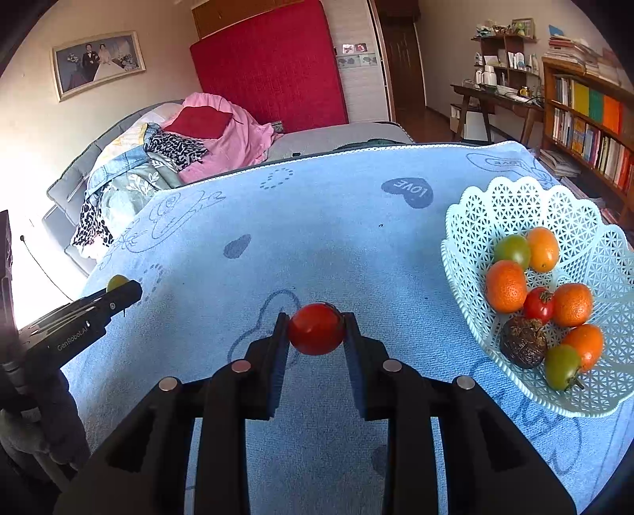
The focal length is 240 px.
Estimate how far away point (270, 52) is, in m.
2.060
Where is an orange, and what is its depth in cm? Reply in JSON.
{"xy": [505, 287], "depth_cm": 12.6}
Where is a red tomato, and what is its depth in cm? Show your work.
Position in the image: (316, 329)
Edge pixels: (316, 303), (316, 355)
Apparent size = 355 - 303 = 52 px
True size: about 2.5 cm
Depth = focal length * true size / apparent size = 240 * 2.5 / 52 = 11.5 cm
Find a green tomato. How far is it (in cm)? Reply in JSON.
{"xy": [514, 247], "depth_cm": 14.4}
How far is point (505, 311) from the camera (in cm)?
12.9
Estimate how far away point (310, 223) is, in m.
0.270
